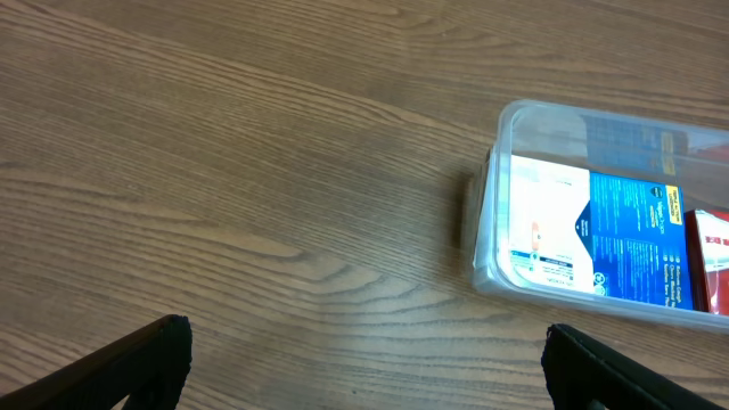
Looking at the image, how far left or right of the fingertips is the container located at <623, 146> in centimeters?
right 19.9 centimeters

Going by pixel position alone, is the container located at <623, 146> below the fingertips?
no

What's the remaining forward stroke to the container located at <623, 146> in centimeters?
roughly 20.4 centimeters

